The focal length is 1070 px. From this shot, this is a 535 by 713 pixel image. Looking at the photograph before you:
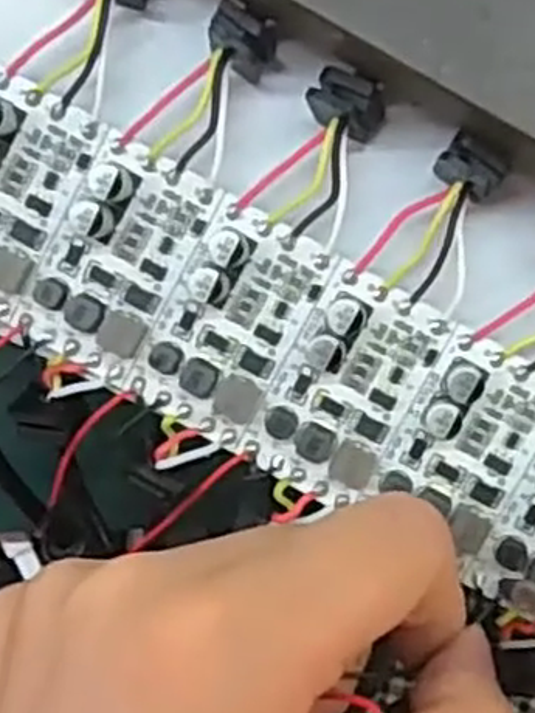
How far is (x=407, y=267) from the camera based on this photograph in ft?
0.623

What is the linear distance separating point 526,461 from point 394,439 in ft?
0.079

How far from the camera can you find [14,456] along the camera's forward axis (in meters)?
0.220

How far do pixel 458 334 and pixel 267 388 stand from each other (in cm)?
3.6

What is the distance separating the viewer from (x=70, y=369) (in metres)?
0.201

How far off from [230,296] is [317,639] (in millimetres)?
68

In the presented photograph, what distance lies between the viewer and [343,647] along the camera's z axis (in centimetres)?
15.3

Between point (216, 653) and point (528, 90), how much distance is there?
0.098 metres

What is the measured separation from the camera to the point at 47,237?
19.8 centimetres

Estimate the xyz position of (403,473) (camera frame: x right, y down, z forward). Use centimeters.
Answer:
(2.5, 2.1, 19.3)

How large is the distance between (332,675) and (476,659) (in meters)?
0.038

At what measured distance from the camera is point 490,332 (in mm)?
189

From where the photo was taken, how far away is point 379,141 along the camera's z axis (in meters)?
0.193

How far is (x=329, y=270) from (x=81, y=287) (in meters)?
0.045

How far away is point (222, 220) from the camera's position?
0.193m

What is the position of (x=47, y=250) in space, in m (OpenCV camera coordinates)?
(-0.040, -0.019, 0.197)

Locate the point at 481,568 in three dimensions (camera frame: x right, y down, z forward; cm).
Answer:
(3.9, 3.9, 19.2)

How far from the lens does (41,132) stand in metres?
0.196
